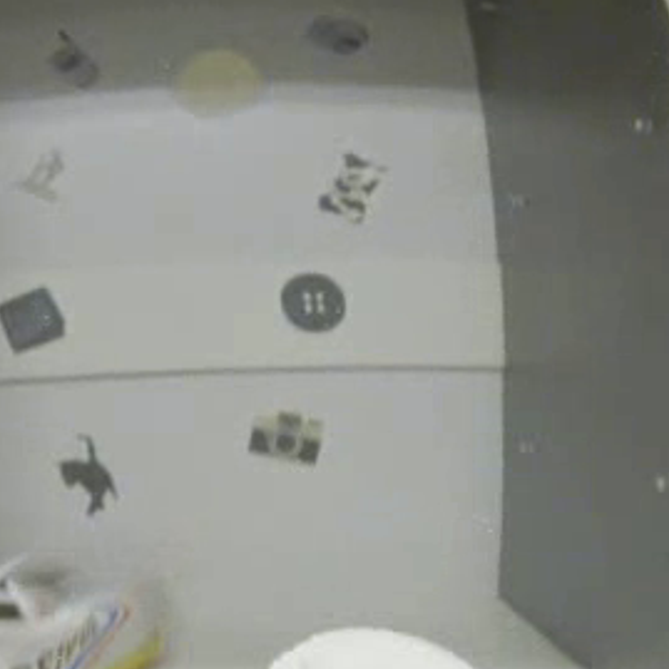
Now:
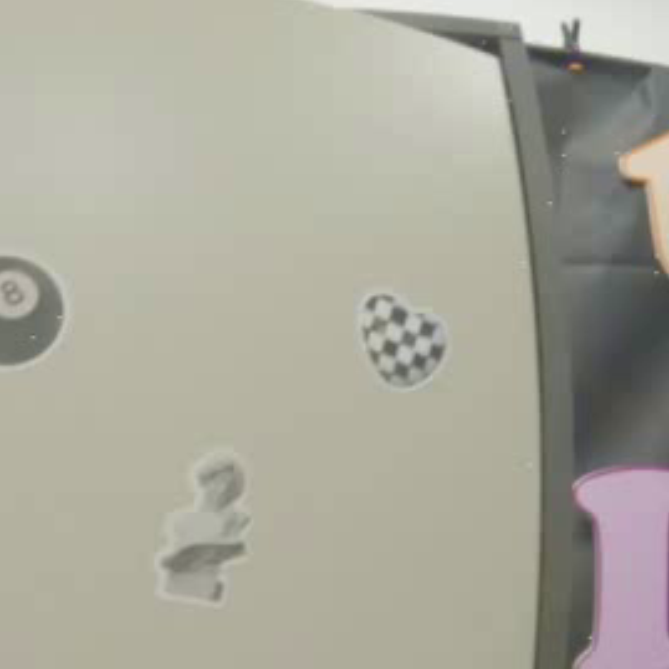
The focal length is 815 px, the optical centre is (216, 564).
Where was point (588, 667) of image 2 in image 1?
out of view
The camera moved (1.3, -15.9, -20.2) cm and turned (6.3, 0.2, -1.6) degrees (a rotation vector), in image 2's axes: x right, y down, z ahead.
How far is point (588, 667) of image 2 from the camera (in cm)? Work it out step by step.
Match in image 1: out of view, so can't triangulate
Depth by eye: about 93.1 cm
